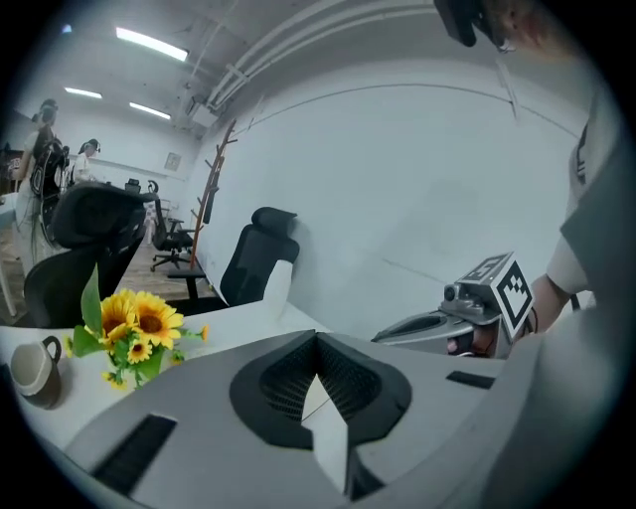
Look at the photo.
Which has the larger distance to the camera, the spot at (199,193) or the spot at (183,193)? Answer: spot at (183,193)
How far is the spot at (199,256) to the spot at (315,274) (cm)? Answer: 226.5
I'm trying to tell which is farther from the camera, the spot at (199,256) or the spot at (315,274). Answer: spot at (199,256)
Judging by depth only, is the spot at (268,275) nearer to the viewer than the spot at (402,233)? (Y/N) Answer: N
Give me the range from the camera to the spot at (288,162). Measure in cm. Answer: 100.2
